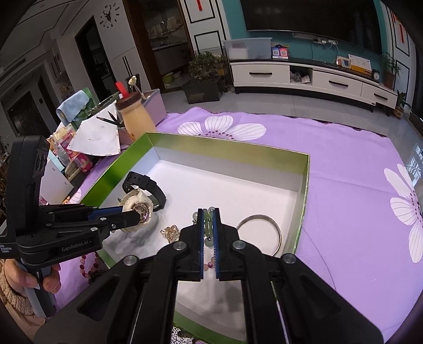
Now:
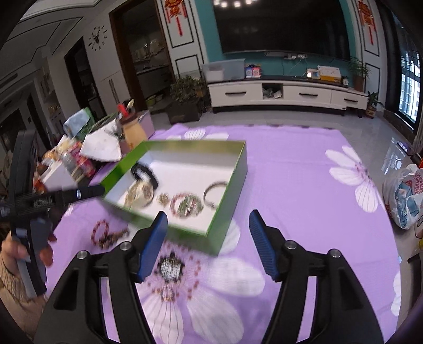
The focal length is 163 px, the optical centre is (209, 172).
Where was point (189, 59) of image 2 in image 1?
[210, 35]
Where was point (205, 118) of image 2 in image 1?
[226, 98]
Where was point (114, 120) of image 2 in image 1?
[114, 102]
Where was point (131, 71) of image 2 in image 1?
[146, 47]
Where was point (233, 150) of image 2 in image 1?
[286, 165]
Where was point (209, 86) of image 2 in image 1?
[231, 64]
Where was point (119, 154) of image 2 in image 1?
[118, 146]
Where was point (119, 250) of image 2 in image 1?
on the gripper
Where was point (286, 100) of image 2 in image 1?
[315, 87]
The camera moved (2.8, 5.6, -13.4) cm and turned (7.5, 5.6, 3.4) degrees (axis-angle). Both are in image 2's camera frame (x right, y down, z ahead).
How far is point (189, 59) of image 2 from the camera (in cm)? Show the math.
Match in image 1: (210, 35)
Lens distortion: too large to triangulate
Depth: about 174.7 cm
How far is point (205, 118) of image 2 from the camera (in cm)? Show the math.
Match in image 1: (226, 98)
Lens distortion: too large to triangulate
Depth: about 186.5 cm
